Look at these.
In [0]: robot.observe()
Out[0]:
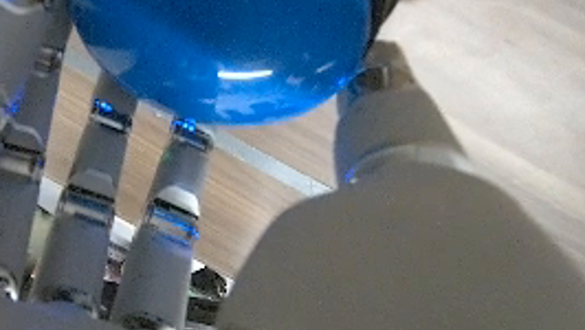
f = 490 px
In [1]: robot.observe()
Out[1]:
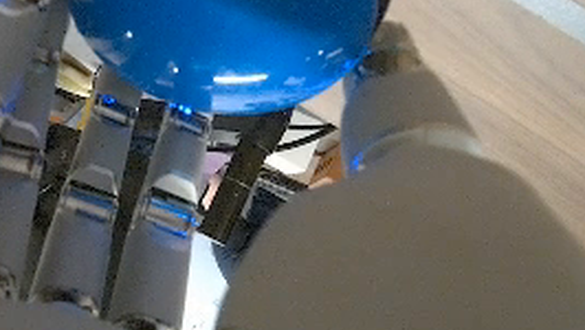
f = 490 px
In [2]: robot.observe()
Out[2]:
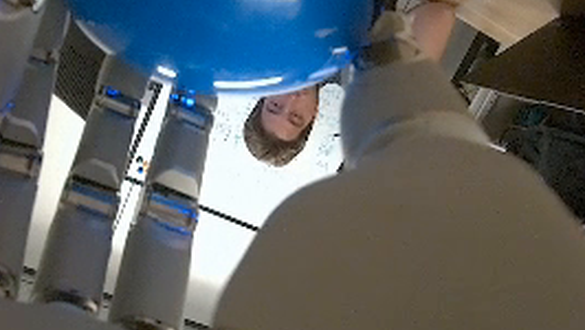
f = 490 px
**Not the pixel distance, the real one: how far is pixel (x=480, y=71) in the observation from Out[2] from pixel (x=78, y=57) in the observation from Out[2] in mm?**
Taking depth into account, pixel (x=480, y=71) in the observation from Out[2] and pixel (x=78, y=57) in the observation from Out[2] are 781 millimeters apart.

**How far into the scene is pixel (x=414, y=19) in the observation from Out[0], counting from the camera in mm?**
Pixel (x=414, y=19) in the observation from Out[0] appears at a camera distance of 154 millimeters.

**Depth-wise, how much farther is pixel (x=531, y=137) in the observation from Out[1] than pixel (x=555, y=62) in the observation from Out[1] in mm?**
The front-to-back separation from pixel (x=555, y=62) in the observation from Out[1] back to pixel (x=531, y=137) in the observation from Out[1] is 83 millimeters.

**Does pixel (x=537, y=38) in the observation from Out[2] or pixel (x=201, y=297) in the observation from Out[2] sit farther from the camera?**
Comparing pixel (x=201, y=297) in the observation from Out[2] and pixel (x=537, y=38) in the observation from Out[2], the more distant object is pixel (x=201, y=297) in the observation from Out[2].

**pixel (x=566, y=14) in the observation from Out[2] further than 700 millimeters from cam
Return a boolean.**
true

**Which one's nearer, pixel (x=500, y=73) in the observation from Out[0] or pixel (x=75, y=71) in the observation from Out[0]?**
Of pixel (x=500, y=73) in the observation from Out[0] and pixel (x=75, y=71) in the observation from Out[0], the shallower in depth is pixel (x=500, y=73) in the observation from Out[0].

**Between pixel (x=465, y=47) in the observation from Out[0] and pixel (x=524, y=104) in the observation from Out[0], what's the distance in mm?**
Going straight from pixel (x=465, y=47) in the observation from Out[0] to pixel (x=524, y=104) in the observation from Out[0] covers 27 millimeters.

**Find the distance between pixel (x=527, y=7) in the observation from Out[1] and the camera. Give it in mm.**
The scene depth at pixel (x=527, y=7) in the observation from Out[1] is 281 millimeters.

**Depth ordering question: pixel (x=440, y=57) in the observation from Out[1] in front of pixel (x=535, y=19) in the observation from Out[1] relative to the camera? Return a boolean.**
false

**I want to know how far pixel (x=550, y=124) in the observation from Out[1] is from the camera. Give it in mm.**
Pixel (x=550, y=124) in the observation from Out[1] is at a depth of 373 millimeters.

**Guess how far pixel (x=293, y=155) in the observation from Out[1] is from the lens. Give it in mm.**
Pixel (x=293, y=155) in the observation from Out[1] appears at a camera distance of 664 millimeters.

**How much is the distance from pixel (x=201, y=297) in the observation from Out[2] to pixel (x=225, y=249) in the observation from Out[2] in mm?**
As the crow flies, pixel (x=201, y=297) in the observation from Out[2] to pixel (x=225, y=249) in the observation from Out[2] is 304 millimeters.

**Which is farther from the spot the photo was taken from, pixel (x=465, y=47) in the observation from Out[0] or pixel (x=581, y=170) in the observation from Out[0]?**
From the camera's viewpoint, the farther of pixel (x=465, y=47) in the observation from Out[0] and pixel (x=581, y=170) in the observation from Out[0] is pixel (x=581, y=170) in the observation from Out[0].

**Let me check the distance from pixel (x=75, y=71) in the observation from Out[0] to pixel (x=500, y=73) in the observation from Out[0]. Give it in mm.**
Between pixel (x=75, y=71) in the observation from Out[0] and pixel (x=500, y=73) in the observation from Out[0], the distance is 188 millimeters.

